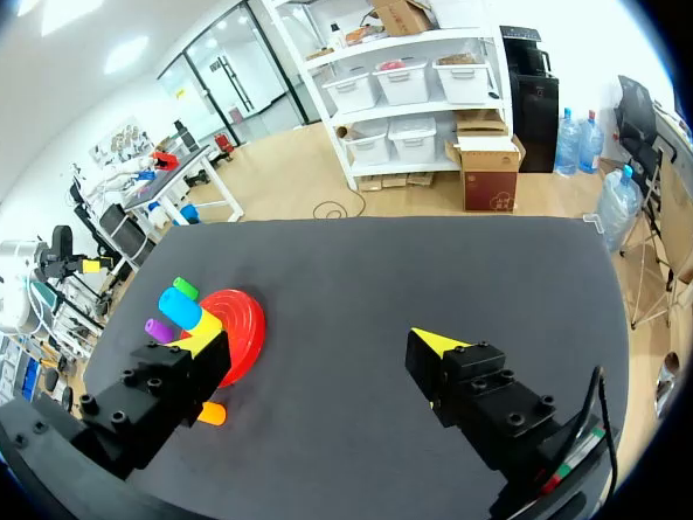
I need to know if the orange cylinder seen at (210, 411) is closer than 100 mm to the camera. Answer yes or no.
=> No
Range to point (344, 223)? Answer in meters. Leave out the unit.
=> 0.444
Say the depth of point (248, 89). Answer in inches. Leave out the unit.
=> 131.2
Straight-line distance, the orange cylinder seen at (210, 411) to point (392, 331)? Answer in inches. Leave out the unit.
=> 10.3
